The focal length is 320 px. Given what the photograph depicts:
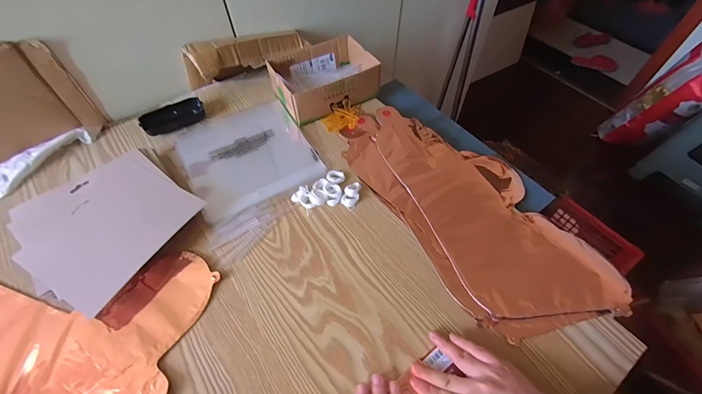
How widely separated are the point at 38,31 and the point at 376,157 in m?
0.593

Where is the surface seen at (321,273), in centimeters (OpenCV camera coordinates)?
(-4.0, 10.5, 44.3)

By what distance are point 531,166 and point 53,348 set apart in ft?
6.965

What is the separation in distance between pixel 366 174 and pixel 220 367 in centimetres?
33.5

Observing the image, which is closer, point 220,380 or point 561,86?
point 220,380

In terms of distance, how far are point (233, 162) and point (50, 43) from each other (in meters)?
0.329

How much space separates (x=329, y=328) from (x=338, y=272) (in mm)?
74

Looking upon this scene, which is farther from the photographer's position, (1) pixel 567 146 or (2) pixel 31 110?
(1) pixel 567 146

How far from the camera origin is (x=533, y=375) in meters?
0.373

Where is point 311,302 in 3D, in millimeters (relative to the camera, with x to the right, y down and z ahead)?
(-51, 137, 422)

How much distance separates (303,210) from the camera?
0.501m

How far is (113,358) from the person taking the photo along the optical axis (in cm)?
38.3

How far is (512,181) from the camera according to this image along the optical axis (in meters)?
0.539

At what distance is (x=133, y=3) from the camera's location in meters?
0.613

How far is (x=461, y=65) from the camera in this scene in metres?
1.124

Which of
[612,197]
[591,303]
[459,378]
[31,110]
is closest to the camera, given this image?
[459,378]

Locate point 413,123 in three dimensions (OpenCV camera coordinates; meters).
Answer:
(0.115, -0.135, 0.597)

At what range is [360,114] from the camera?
62.1 cm

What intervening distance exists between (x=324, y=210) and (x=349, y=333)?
0.605ft

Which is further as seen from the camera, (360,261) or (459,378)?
(360,261)

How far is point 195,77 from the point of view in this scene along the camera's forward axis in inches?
26.15

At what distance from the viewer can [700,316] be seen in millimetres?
621

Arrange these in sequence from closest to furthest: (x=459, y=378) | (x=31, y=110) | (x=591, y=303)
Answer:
(x=459, y=378) → (x=591, y=303) → (x=31, y=110)
